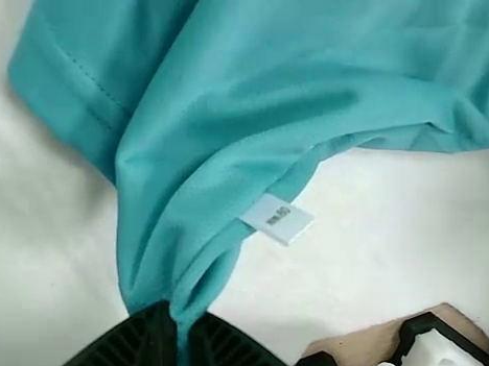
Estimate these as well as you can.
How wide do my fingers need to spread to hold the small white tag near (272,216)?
Approximately 1.6 cm.
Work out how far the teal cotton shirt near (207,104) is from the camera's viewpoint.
Approximately 13.7 cm.
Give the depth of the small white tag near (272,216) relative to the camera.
Approximately 13.6 cm.
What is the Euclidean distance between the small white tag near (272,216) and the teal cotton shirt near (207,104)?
Approximately 3.7 cm.
